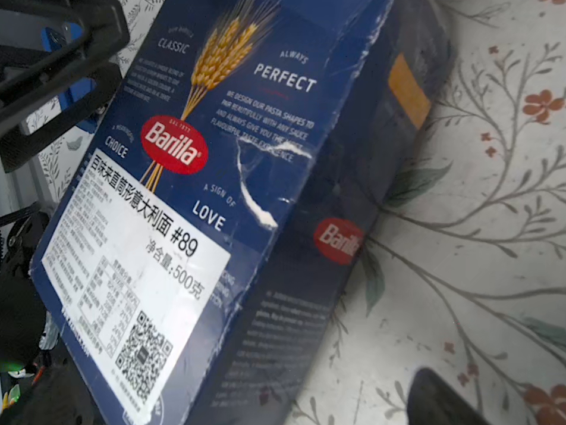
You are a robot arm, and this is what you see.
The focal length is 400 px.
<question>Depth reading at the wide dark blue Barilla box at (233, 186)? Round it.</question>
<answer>6in</answer>
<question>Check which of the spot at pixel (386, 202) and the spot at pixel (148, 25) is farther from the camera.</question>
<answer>the spot at pixel (148, 25)</answer>
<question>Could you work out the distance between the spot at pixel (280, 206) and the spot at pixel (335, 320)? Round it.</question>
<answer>3in</answer>
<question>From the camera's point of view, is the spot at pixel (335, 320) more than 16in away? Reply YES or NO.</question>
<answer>NO</answer>
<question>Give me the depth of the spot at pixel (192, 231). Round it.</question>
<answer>6in</answer>
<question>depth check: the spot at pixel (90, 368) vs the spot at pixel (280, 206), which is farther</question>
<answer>the spot at pixel (90, 368)</answer>
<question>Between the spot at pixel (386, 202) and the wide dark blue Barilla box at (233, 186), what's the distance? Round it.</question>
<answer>3in</answer>
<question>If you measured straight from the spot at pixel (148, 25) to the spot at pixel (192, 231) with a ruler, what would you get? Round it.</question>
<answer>11in</answer>
